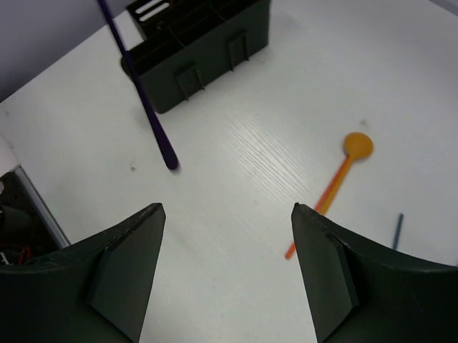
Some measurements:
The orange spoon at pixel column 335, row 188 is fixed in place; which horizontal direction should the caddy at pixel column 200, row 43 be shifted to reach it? right
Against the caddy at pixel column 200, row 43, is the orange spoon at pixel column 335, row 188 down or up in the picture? down
